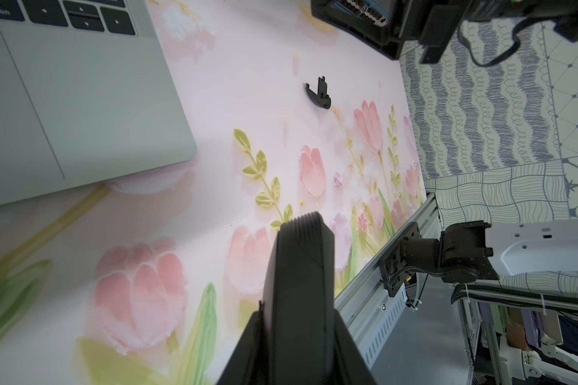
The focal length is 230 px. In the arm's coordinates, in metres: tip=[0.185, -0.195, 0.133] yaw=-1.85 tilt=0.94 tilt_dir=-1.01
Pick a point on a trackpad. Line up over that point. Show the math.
Trackpad: at (28, 173)
Going straight down, the gripper lands at: (191, 281)
Offset right in the image ≈ -0.097 m
Offset up in the image ≈ 0.067 m
Image right, in the arm's axes = (cos(yaw), sin(yaw)) = (cos(-1.85), sin(-1.85)) = (-0.276, -0.961)
Image up, in the arm's axes = (-sin(yaw), cos(yaw)) = (0.961, -0.276)
Move = offset right × image right + offset up × image up = -0.097 × (-0.276, -0.961) + 0.067 × (0.961, -0.276) = (0.091, 0.075) m
Goal = tip + move = (0.185, -0.195) + (0.091, 0.075) = (0.276, -0.120) m
Length of the move = √(0.091² + 0.075²) = 0.118 m
Lined up before moving (within 0.02 m)? 0.118 ≥ 0.02, so no
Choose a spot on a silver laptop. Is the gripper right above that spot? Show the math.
Silver laptop: at (81, 117)
Going straight down, the gripper lands at: (191, 281)
Offset right in the image ≈ -0.079 m
Offset up in the image ≈ 0.105 m
Image right, in the arm's axes = (cos(yaw), sin(yaw)) = (cos(-1.85), sin(-1.85)) = (-0.276, -0.961)
Image up, in the arm's axes = (-sin(yaw), cos(yaw)) = (0.961, -0.276)
Move = offset right × image right + offset up × image up = -0.079 × (-0.276, -0.961) + 0.105 × (0.961, -0.276) = (0.123, 0.047) m
Goal = tip + move = (0.185, -0.195) + (0.123, 0.047) = (0.308, -0.148) m
Length of the move = √(0.123² + 0.047²) = 0.132 m
Lined up (within 0.02 m)? 0.132 ≥ 0.02, so no
